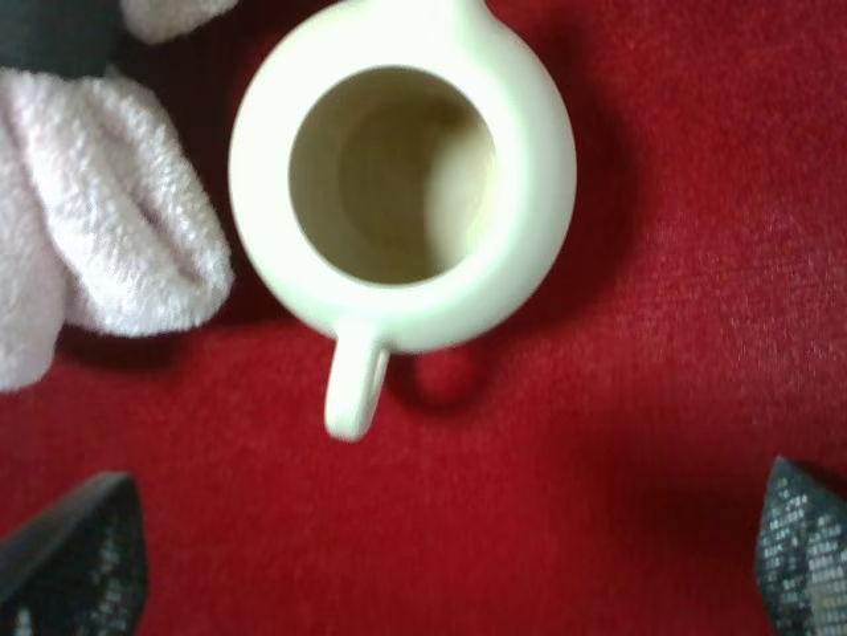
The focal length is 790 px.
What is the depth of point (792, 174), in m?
0.229
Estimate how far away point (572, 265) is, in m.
0.237
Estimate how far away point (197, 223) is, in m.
0.207
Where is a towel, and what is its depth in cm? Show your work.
Location: (113, 241)
Endpoints: (116, 69), (116, 334)
Apparent span = 334 - 69 = 265 px
Real span ~ 6.8 cm
Depth = focal length * real span / apparent span = 790 * 6.8 / 265 = 20.3 cm
